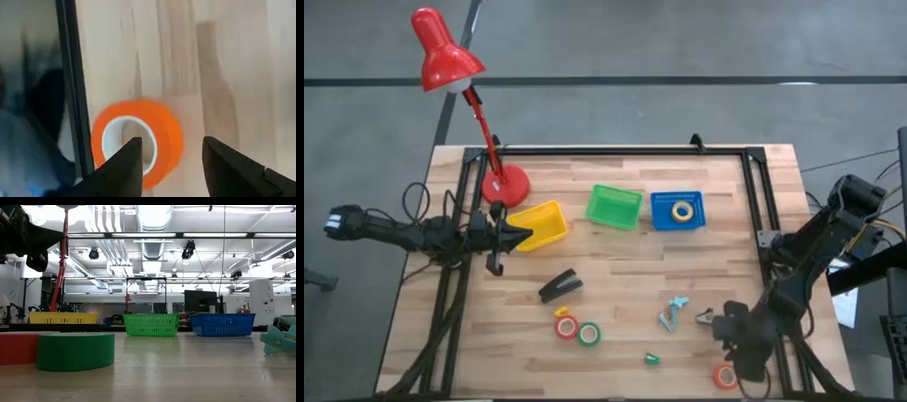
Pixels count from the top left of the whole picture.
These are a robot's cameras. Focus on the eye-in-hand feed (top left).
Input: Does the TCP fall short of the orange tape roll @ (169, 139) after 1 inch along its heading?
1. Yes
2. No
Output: 1. Yes
